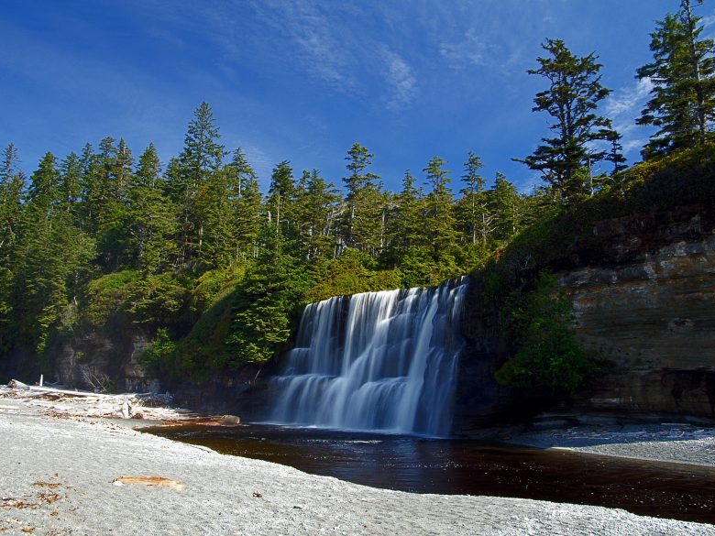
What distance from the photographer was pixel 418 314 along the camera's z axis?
27.5m

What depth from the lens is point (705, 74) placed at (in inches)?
1140

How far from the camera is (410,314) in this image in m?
27.9

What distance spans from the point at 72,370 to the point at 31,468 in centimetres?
4125

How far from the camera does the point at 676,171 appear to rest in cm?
2008

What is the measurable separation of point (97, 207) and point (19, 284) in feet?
57.3

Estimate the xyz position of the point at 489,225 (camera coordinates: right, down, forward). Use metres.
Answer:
(13.47, -4.29, 52.05)

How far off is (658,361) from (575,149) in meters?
15.9

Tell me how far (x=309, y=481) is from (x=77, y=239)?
53065 mm

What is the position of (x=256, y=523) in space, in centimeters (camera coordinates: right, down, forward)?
(-138, 347, 685)

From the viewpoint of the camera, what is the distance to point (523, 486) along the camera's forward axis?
1146 cm

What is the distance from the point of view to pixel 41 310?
49615 mm

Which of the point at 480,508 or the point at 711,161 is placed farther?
the point at 711,161

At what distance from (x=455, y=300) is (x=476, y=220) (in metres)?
25.7

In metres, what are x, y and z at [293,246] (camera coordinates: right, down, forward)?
(-5.73, -1.97, 45.34)

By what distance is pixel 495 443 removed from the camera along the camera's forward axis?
19611 millimetres

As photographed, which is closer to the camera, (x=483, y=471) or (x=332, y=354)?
(x=483, y=471)

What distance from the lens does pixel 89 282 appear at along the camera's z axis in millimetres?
49428

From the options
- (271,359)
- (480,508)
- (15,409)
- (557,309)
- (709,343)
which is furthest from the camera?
(271,359)

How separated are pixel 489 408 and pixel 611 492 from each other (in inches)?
445

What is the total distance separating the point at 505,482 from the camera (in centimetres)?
1194

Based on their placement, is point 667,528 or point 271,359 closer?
point 667,528

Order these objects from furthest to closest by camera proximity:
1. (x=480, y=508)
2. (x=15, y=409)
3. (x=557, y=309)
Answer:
(x=15, y=409), (x=557, y=309), (x=480, y=508)
